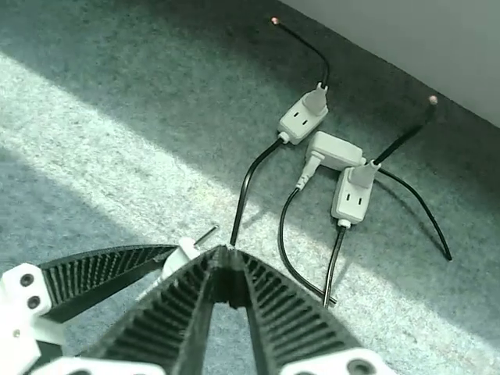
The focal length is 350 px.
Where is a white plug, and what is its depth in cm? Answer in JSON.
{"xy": [308, 112], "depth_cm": 35.0}
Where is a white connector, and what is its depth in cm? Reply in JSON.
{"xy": [353, 191], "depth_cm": 33.3}
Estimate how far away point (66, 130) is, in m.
0.33
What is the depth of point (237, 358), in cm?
29.3
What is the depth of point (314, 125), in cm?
35.0
